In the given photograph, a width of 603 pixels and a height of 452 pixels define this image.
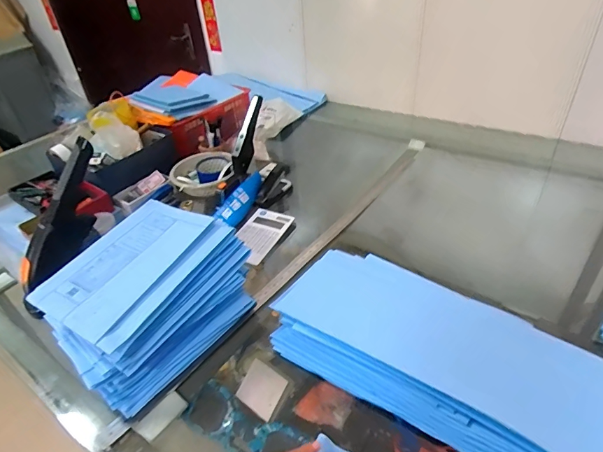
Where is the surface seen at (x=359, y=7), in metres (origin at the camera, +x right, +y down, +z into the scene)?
(0.212, -0.793, 1.446)

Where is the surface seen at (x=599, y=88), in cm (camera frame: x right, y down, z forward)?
(86.6, -39.9, 115.7)

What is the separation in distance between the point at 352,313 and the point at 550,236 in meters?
1.10

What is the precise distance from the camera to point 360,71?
5.121 ft

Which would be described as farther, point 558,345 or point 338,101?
point 338,101

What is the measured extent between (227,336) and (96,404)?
0.849 feet

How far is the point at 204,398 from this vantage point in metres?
1.43

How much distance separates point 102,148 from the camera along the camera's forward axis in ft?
3.53

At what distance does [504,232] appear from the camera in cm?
168.3

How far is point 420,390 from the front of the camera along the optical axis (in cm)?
59.9

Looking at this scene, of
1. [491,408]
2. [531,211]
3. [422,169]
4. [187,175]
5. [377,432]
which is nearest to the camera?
[491,408]

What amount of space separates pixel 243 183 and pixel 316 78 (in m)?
0.77

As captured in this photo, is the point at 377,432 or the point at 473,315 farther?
the point at 377,432

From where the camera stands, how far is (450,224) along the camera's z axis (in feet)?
5.87

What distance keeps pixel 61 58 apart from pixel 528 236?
2.70 metres

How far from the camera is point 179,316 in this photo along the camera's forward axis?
676 millimetres

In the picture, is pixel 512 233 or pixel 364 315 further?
pixel 512 233

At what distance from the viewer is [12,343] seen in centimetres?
79.2

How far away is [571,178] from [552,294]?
549 mm

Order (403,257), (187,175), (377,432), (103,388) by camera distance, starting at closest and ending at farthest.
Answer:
(103,388), (187,175), (377,432), (403,257)

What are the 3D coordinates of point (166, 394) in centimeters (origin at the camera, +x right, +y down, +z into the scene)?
(-23.0, 28.6, 67.7)

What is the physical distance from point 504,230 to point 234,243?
1.35 m

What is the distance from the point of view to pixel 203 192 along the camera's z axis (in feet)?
3.68
